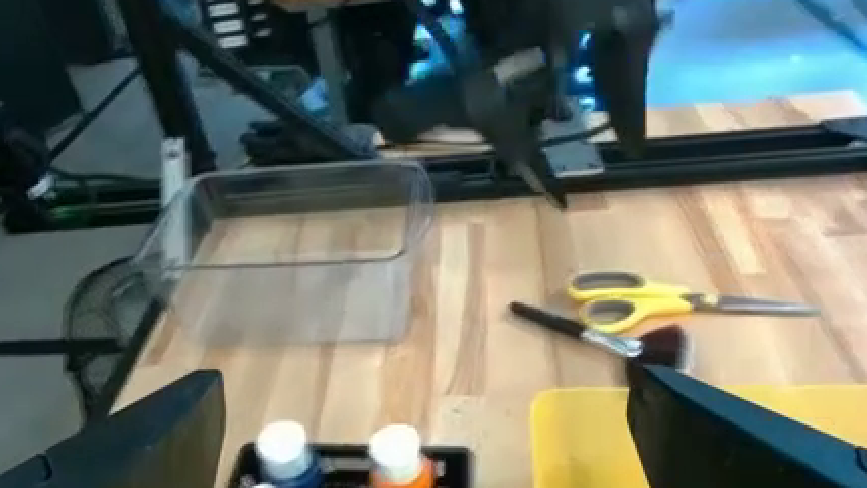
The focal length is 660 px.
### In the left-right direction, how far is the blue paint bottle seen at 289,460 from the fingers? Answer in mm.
Left 64 mm.

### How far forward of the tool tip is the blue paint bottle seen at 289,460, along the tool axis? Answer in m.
~0.22 m.

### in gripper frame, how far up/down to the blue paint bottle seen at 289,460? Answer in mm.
Down 166 mm.

